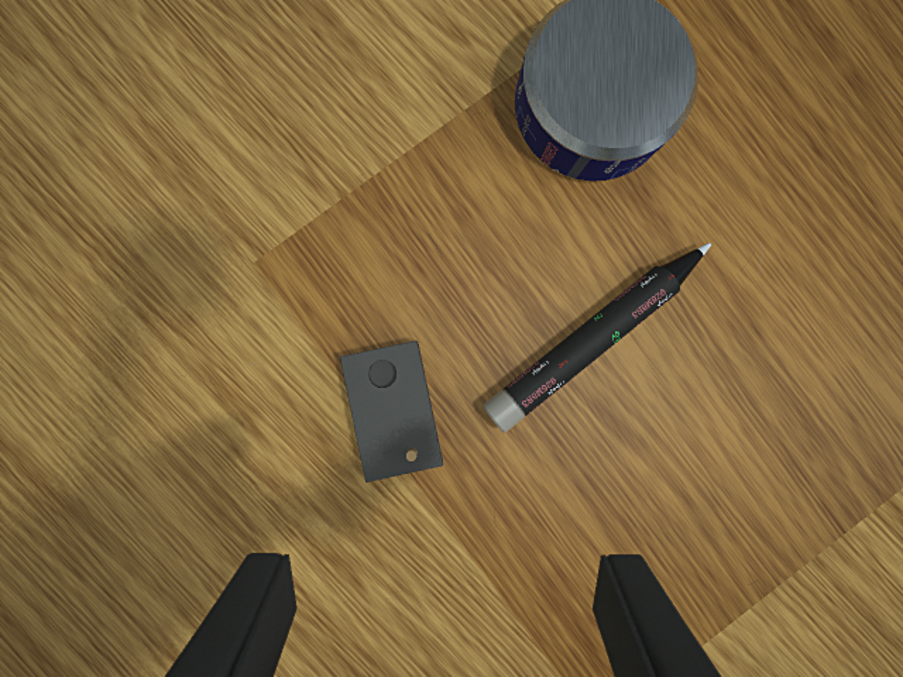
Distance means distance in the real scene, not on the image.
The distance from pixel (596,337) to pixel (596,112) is 107 millimeters.
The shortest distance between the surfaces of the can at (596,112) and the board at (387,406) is 117 millimeters.
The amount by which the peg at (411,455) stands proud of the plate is 7 millimeters.
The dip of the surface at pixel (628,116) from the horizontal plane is 0°.
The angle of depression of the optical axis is 88°.
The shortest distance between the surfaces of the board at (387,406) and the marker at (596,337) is 26 millimeters.
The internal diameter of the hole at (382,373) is 14 millimeters.
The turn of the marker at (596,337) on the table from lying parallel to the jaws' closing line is 39°.
